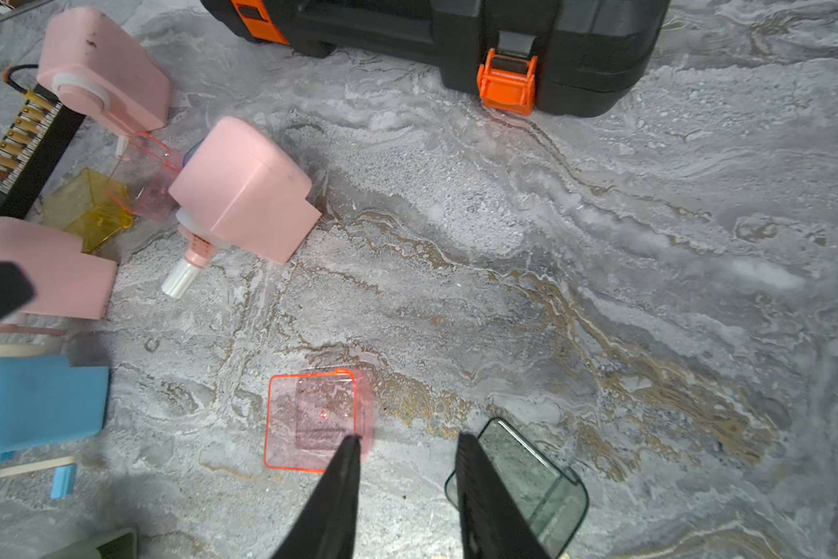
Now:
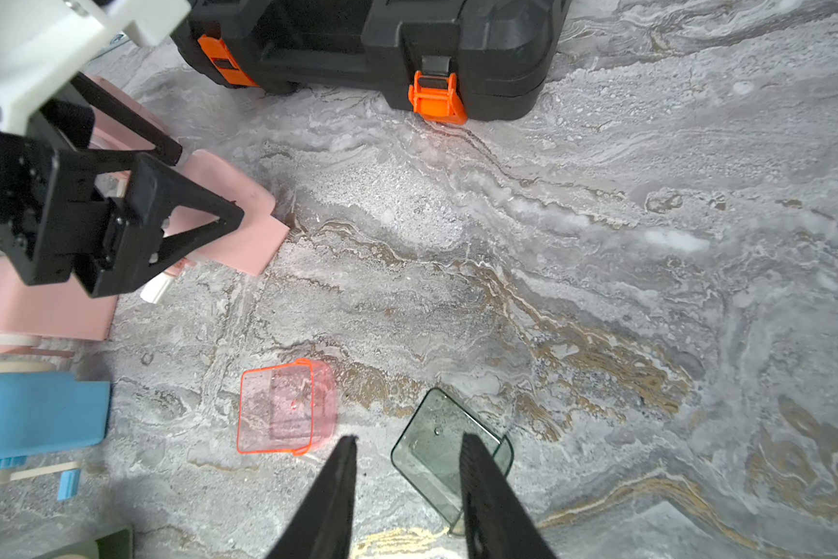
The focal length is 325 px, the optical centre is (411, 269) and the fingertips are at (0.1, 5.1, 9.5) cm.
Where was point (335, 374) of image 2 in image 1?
[372, 383]
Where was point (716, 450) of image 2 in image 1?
[800, 507]
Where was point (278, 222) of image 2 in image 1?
[311, 207]
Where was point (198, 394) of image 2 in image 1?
[212, 391]
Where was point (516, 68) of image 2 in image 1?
[619, 60]
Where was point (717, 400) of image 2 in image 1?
[804, 454]
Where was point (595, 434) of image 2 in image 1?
[666, 478]
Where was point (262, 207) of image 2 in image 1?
[298, 190]
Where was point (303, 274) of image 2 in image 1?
[336, 268]
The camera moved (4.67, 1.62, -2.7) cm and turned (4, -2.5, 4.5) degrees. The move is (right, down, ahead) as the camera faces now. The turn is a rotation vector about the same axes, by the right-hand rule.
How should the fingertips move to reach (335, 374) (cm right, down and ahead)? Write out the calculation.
Same point in image 1: (372, 383)
Lens distortion: small
Without the rotation = (372, 383) rotated by (-4, 2.5, -4.5) degrees = (396, 411)
Parallax in x = 396 - 335 = 61 px
Pixels from centre = 396 - 411 = -15 px
Depth = (focal length * move right - pixels from centre * move ahead) / parallax = (325 * 4.67 - (-15) * (-2.7)) / 61 = (1517.75 - 40.5) / 61 = 1477.25 / 61 = 24.2 cm
Right of the camera ~ -5.7 cm
Down from the camera ~ 7.3 cm
From the fingertips = (right, down, depth) - fingertips = (-5.7, 7.3, 24.2) - (0.1, 5.1, 9.5) = (-5.8, 2.2, 14.7) cm
If I closed now, would that point be between the fingertips? no
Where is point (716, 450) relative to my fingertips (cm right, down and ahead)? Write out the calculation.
Same point in image 1: (800, 507)
Lens distortion: small
Without the rotation = (800, 507) rotated by (-4, 2.5, -4.5) degrees = (881, 523)
Parallax in x = 881 - 716 = 165 px
Pixels from centre = 881 - 411 = 470 px
Depth = (focal length * move right - pixels from centre * move ahead) / parallax = (325 * 4.67 - 470 * (-2.7)) / 165 = (1517.75 - (-1269)) / 165 = 2786.75 / 165 = 16.9 cm
Right of the camera ~ 15.9 cm
Down from the camera ~ 8.8 cm
From the fingertips = (right, down, depth) - fingertips = (15.9, 8.8, 16.9) - (0.1, 5.1, 9.5) = (15.8, 3.7, 7.4) cm
If I closed now, would that point be between the fingertips? no
